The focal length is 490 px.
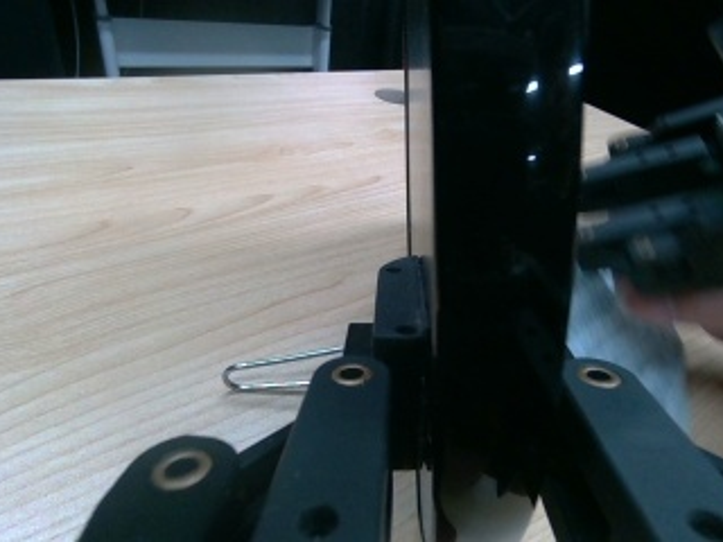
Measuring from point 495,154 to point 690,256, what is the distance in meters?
0.132

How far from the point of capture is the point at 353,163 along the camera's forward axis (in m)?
0.365

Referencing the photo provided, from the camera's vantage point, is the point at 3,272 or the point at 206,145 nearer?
the point at 3,272

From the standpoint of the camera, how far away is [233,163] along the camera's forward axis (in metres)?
0.343

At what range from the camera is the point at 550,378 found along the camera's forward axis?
2.46 inches

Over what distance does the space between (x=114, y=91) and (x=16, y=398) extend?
1.036 ft

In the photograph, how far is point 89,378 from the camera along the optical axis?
0.628 ft

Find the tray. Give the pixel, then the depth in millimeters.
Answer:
[495,193], 54 millimeters

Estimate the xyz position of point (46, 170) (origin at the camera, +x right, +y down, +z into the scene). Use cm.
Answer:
(-18.8, -6.0, 30.5)

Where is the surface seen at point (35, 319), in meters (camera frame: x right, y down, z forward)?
(-0.135, 0.020, 0.211)

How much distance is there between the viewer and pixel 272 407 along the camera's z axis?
0.190m

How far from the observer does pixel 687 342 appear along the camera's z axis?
248 mm

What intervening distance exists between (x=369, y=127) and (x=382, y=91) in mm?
105

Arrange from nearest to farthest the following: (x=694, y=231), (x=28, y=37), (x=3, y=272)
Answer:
(x=694, y=231)
(x=3, y=272)
(x=28, y=37)

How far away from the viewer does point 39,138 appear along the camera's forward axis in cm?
33.7

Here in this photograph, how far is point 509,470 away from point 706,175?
0.158 m

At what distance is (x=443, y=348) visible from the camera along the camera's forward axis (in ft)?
0.201

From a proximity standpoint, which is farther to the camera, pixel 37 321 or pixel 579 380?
pixel 37 321

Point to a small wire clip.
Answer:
[281, 371]
